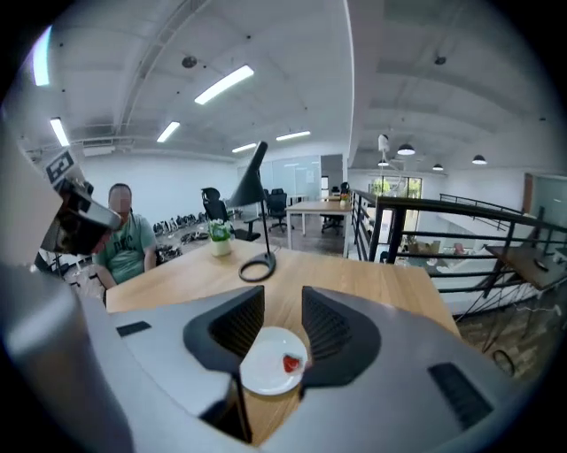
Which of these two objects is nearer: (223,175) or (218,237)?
(218,237)

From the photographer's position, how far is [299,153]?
495.7 cm

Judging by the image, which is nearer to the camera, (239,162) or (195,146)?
(195,146)

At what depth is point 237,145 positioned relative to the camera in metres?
5.58

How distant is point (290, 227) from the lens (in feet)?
6.96

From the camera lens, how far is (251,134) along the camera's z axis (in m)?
5.02

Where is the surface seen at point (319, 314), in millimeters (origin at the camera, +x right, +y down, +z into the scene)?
(24, 62, 78)

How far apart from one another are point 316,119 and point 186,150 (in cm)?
491.8

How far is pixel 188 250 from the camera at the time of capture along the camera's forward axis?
96.20 inches

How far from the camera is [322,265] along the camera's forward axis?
1.770ft

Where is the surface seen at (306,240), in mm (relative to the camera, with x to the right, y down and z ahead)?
(450, 352, 2740)

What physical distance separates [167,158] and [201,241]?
3.63m

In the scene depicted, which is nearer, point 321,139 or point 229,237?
point 229,237

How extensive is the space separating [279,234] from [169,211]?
401.9 centimetres

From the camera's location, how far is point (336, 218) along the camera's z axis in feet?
9.93

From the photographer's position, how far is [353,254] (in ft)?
5.75

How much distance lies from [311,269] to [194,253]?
2.168 feet
